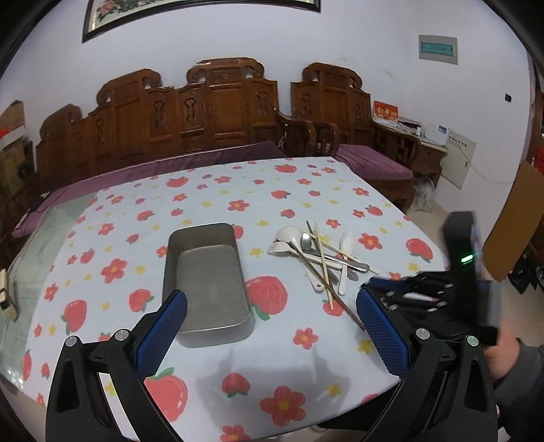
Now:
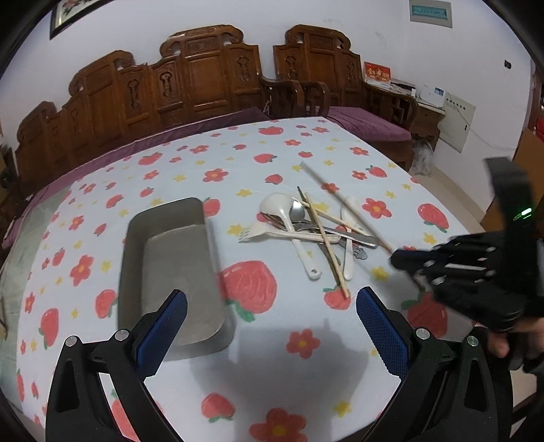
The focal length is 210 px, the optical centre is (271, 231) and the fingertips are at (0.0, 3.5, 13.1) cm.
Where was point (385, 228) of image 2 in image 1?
[375, 258]
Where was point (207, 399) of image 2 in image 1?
[228, 377]
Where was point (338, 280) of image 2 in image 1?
[334, 295]
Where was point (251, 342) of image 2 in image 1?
[266, 335]
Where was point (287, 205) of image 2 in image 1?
[298, 235]
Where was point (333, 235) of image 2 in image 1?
[332, 261]
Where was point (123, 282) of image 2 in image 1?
[165, 285]
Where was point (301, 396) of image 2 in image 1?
[302, 378]
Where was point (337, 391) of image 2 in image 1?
[330, 376]
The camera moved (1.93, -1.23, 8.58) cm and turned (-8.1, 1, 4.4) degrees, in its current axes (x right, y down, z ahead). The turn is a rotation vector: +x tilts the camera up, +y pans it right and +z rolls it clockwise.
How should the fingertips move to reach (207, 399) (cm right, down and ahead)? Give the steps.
Same point in image 1: (228, 377)
Lens distortion: too large to triangulate
Depth ~ 15.7 cm
Right of the camera ~ -6.6 cm
Down from the camera ~ 17.4 cm
Offset = (right, down, depth) - fingertips = (-6.6, 17.4, 15.7) - (0.0, 3.5, 13.1) = (-6.6, 13.9, 2.6) cm
Is that point where the fingertips would close? no
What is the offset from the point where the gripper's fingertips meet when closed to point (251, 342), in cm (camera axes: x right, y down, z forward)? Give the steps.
Same point in image 1: (266, 335)
Lens distortion: noticeable, but triangulation still works here
Corrected for the turn = (266, 335) rotated by (8.1, -1, -4.4) degrees = (269, 300)
Shift in y = 300 - 342 = -42 px
Pixels from centre = 300 - 231 = 69 px
Depth = (focal length * move down - pixels from centre * move ahead) / shift = (210 * (-1.23) - 69 * 8.58) / (-42) = (-258.3 - 592.02) / (-42) = -850.32 / (-42) = 20.2 cm
Right of the camera ~ -2.2 cm
Down from the camera ~ 11.9 cm
Offset = (right, down, depth) - fingertips = (-2.2, 11.9, 20.2) - (0.0, 3.5, 13.1) = (-2.2, 8.4, 7.1) cm
Is that point where the fingertips would close? no
